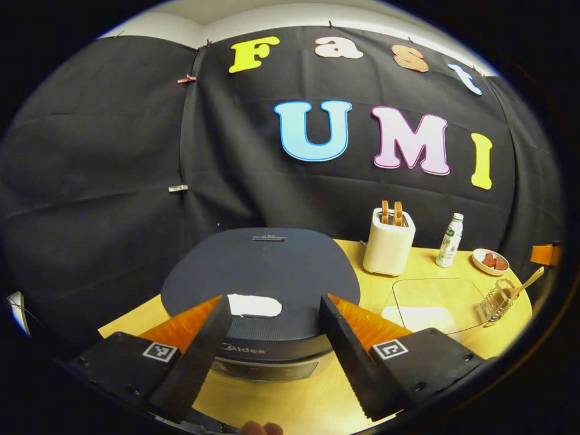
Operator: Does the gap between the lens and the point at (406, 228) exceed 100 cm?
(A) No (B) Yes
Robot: A
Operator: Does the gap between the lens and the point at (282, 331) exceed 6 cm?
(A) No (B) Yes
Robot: B
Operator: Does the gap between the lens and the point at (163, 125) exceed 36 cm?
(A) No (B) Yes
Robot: B
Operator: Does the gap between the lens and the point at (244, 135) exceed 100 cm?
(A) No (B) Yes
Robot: A
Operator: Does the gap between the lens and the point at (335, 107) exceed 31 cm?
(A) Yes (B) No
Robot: A
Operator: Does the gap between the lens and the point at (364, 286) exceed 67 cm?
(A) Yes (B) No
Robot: B
